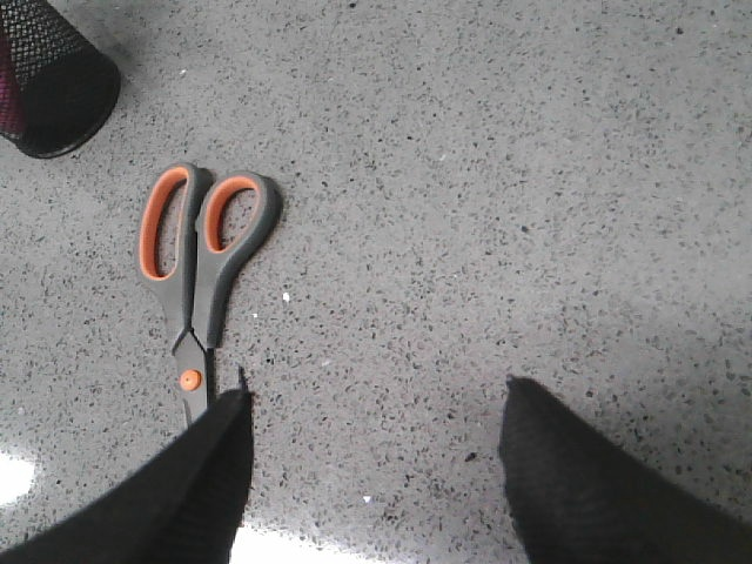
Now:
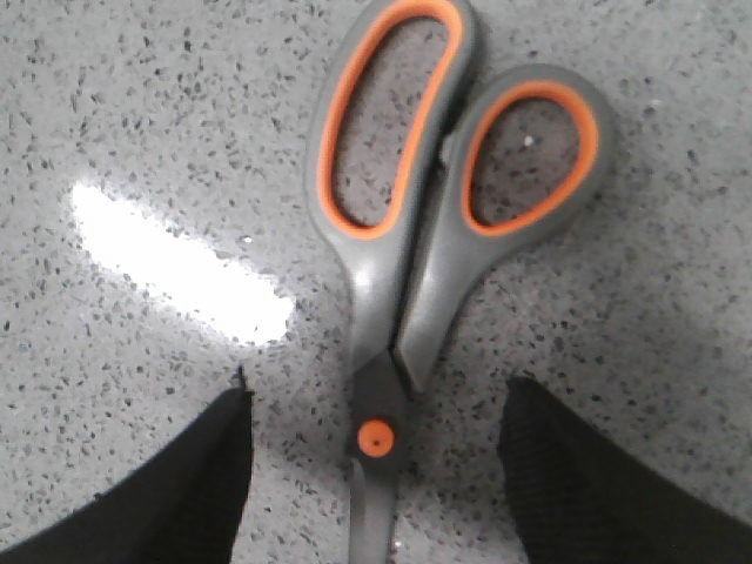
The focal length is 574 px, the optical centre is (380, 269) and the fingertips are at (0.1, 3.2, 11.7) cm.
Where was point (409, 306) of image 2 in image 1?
[193, 303]
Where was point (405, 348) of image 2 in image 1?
[195, 325]
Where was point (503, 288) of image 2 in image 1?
[249, 281]
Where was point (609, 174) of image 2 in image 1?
[287, 207]
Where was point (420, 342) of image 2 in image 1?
[200, 318]
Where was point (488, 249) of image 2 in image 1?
[223, 258]
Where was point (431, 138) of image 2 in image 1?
[187, 221]
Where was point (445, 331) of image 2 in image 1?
[215, 309]
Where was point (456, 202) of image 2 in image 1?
[204, 244]
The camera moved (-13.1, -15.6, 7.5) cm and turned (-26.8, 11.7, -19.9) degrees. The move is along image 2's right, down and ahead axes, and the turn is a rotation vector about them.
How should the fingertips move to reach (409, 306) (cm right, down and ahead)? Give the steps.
Match in image 1: (193, 303)
Lens distortion: small
Corrected for the turn = (193, 303) rotated by (26.8, -11.7, 19.9) degrees = (72, -96)
Parallax in y = -96 - 306 = -402 px
Pixels from centre = -96 - 269 = -365 px
Depth = (focal length * move down - pixels from centre * move ahead) / parallax = (574 * (-15.6) - (-365) * 7.5) / (-402) = (-8954.4 - (-2737.5)) / (-402) = -6216.9 / (-402) = 15.5 cm
Right of the camera = (x - centre x) * depth / focal length = (409 - 380) * 15.5 / 574 = 0.8 cm
Down from the camera = (y - centre y) * depth / focal length = (306 - 269) * 15.5 / 574 = 1.0 cm
Offset = (right, down, depth) - fingertips = (0.8, 1.0, 15.5) - (0.1, 3.2, 11.7) = (0.7, -2.2, 3.8) cm
Between the fingers? no
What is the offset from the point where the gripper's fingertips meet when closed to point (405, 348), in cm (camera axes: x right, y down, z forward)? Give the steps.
Match in image 1: (195, 325)
Lens distortion: small
Corrected for the turn = (195, 325) rotated by (26.8, -11.7, 19.9) degrees = (70, -66)
Parallax in y = -66 - 348 = -414 px
Pixels from centre = -66 - 269 = -335 px
Depth = (focal length * move down - pixels from centre * move ahead) / parallax = (574 * (-15.6) - (-335) * 7.5) / (-414) = (-8954.4 - (-2512.5)) / (-414) = -6441.9 / (-414) = 15.6 cm
Right of the camera = (x - centre x) * depth / focal length = (405 - 380) * 15.6 / 574 = 0.7 cm
Down from the camera = (y - centre y) * depth / focal length = (348 - 269) * 15.6 / 574 = 2.1 cm
Offset = (right, down, depth) - fingertips = (0.7, 2.1, 15.6) - (0.1, 3.2, 11.7) = (0.6, -1.1, 3.9) cm
Between the fingers? no
